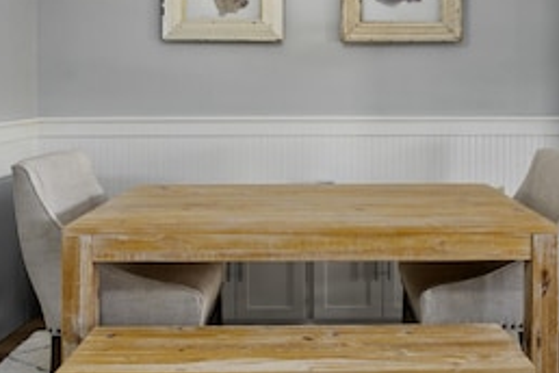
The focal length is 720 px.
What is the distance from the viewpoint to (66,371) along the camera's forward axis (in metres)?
1.82

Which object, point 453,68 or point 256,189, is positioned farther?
point 453,68

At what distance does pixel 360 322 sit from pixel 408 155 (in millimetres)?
952

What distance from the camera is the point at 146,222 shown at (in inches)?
86.9

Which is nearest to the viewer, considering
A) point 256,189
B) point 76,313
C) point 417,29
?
point 76,313

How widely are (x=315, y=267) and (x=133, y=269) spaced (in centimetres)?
111

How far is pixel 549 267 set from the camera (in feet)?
6.93

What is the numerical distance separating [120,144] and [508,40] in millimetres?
2187

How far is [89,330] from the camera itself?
84.5 inches

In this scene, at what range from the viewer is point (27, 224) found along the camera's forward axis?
7.92ft

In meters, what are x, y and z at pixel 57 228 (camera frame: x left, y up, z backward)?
(0.71, -0.13, -2.39)

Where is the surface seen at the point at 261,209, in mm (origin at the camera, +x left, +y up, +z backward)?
(57, -68, -2443)

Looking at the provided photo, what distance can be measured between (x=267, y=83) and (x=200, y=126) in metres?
0.43

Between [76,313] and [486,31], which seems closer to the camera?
[76,313]

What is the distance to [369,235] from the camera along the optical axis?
2146mm

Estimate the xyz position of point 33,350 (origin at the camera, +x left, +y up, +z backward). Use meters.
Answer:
(1.03, -0.68, -3.22)

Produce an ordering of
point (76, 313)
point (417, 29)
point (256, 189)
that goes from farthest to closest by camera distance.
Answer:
point (417, 29)
point (256, 189)
point (76, 313)

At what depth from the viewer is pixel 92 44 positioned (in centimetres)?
392

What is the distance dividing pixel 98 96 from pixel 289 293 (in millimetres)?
1511

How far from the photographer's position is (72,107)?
156 inches

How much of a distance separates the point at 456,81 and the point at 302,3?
0.94 metres

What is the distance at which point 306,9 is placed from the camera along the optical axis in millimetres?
3834
